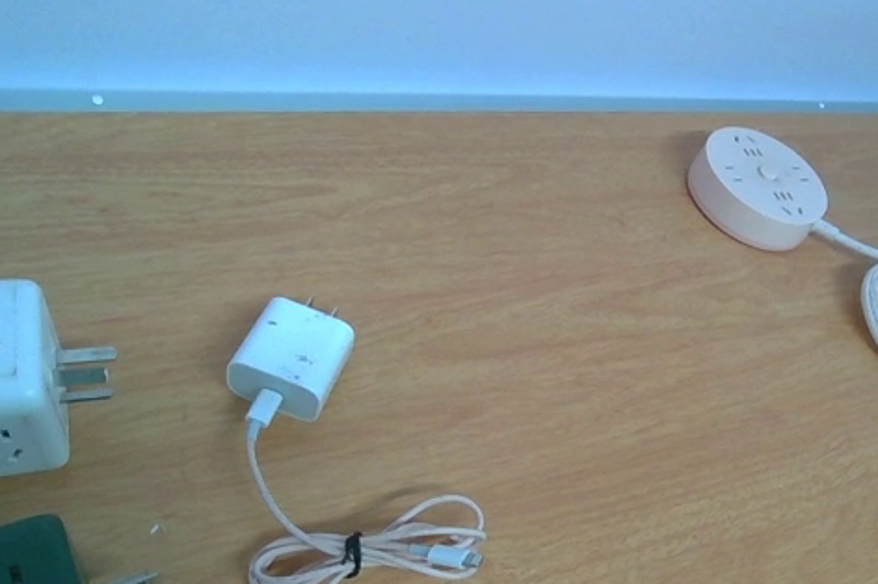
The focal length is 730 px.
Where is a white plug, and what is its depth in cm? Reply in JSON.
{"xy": [15, 380], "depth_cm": 24.2}
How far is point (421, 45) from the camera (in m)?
0.485
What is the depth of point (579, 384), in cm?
39.7
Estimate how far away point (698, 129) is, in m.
0.584
